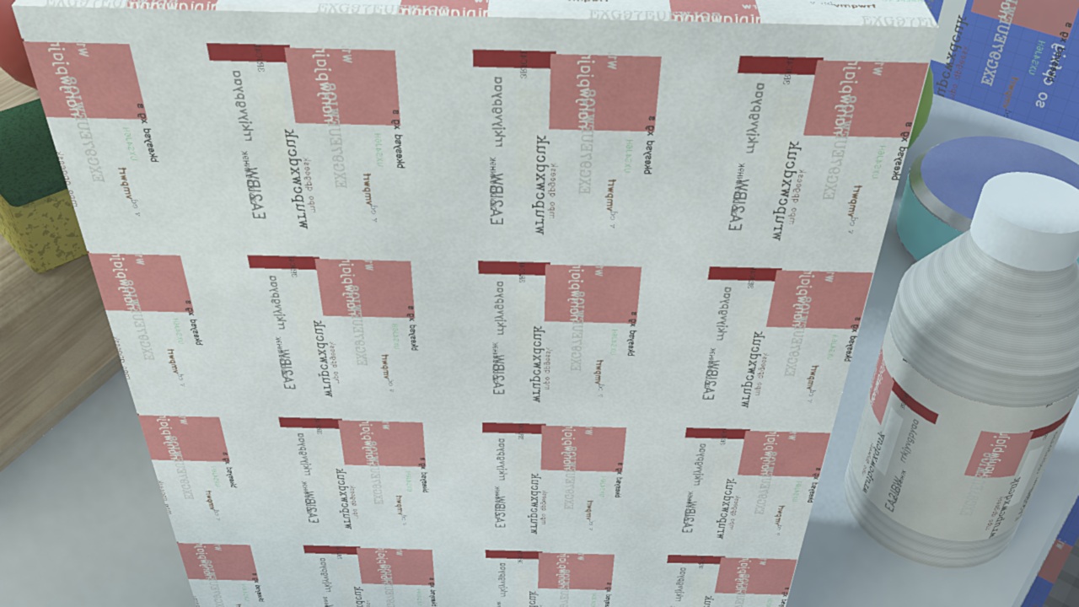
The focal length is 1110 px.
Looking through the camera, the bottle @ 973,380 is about 12.6 in away.
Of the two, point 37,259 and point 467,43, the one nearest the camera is point 467,43.
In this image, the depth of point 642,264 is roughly 9.6 in.
